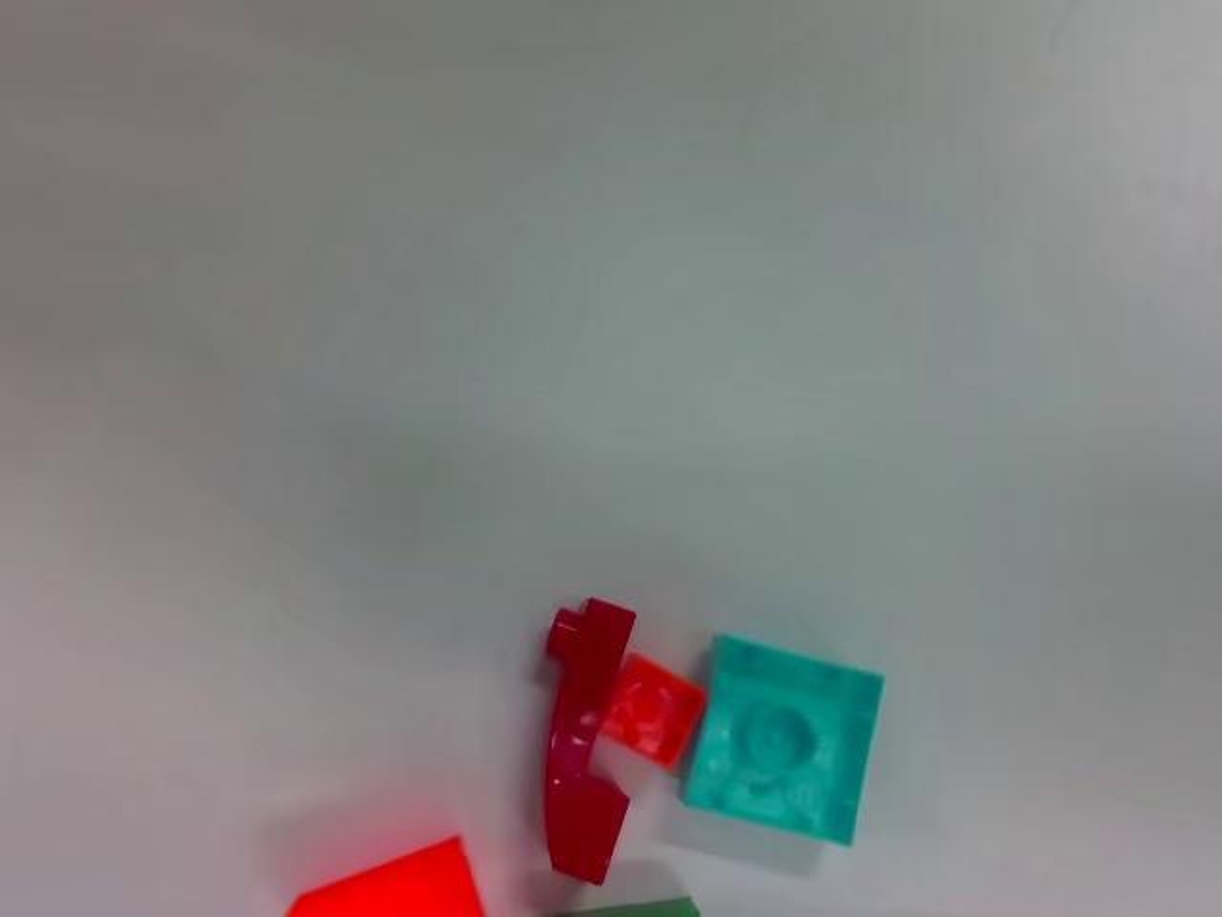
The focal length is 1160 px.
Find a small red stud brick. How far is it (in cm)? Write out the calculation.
Location: (646, 713)
Edges: (631, 749), (671, 671)
Apparent span = sqrt((671 - 631)^2 + (749 - 671)^2) = 88 px
Real span: about 1.6 cm
Depth = focal length * real span / apparent span = 1160 * 1.6 / 88 = 21.1 cm
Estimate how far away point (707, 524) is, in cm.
23.1
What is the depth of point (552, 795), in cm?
20.9
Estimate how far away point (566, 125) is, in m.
0.239
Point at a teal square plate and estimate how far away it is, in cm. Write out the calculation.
Location: (785, 736)
Edges: (762, 825), (802, 656)
Apparent span = sqrt((802 - 762)^2 + (825 - 656)^2) = 174 px
Real span: about 3.2 cm
Depth = focal length * real span / apparent span = 1160 * 3.2 / 174 = 21.3 cm
